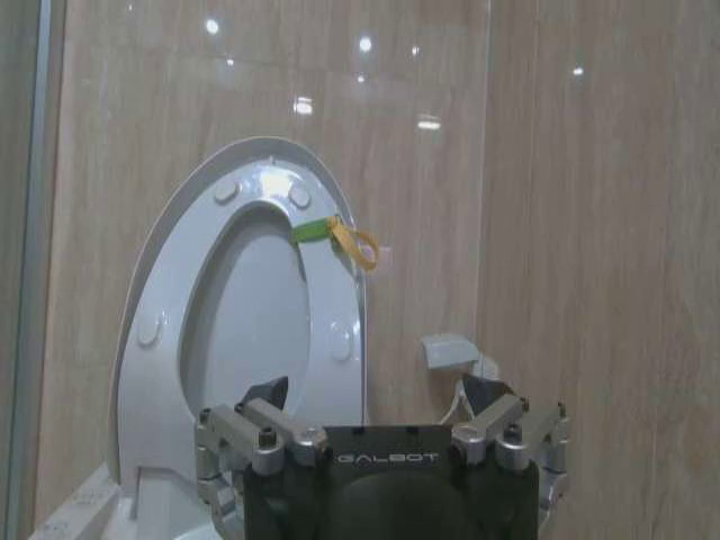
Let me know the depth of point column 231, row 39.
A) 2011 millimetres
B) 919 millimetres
B) 919 millimetres
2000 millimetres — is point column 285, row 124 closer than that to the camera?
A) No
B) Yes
B) Yes
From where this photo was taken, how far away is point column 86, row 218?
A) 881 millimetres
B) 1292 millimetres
A) 881 millimetres
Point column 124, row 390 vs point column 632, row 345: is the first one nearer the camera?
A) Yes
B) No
B) No
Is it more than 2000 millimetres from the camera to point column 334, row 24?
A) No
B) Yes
A) No
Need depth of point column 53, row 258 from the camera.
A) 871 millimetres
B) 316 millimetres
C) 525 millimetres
A) 871 millimetres
